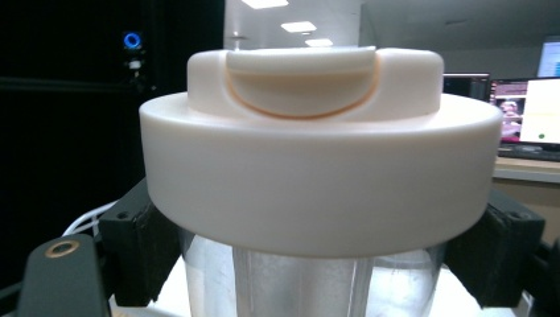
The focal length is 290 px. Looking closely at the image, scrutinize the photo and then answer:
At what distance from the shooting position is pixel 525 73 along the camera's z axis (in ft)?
8.102

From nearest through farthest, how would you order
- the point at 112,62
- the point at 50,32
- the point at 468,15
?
the point at 50,32 → the point at 112,62 → the point at 468,15

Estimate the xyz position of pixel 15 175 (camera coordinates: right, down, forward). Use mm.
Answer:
(-931, 59, 1004)

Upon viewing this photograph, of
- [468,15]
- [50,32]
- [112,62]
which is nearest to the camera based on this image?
[50,32]

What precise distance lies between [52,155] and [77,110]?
203 millimetres

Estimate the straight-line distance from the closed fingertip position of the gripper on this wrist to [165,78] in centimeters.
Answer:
145.5

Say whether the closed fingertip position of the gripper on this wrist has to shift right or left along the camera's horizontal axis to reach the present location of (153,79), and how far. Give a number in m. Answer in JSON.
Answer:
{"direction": "left", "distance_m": 0.603}

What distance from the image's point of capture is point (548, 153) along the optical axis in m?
1.555

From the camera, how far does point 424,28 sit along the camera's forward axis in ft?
8.684

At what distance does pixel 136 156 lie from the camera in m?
1.418

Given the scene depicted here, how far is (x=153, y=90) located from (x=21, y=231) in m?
0.752

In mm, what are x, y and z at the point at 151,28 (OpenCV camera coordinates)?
(-591, -598, 1315)

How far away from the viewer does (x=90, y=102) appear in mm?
1215

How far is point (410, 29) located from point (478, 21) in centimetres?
54.5

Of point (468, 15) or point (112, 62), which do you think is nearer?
point (112, 62)

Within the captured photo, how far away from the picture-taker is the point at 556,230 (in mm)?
1306

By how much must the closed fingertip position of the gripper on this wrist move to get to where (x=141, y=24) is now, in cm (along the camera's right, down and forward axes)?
(-65.0, -63.0, 121.7)

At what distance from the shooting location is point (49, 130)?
1.083m

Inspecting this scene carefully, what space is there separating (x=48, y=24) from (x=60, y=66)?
14.7cm

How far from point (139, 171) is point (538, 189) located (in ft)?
6.247

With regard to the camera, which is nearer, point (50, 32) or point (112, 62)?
point (50, 32)

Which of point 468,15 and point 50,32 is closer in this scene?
point 50,32

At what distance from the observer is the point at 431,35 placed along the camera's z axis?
263.8cm

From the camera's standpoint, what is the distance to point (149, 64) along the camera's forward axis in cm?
134.3

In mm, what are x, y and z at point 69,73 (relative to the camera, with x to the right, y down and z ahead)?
(-834, -337, 1130)

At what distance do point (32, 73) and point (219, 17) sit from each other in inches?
29.27

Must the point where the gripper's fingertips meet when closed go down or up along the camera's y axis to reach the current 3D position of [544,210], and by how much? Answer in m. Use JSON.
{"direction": "down", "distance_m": 0.236}
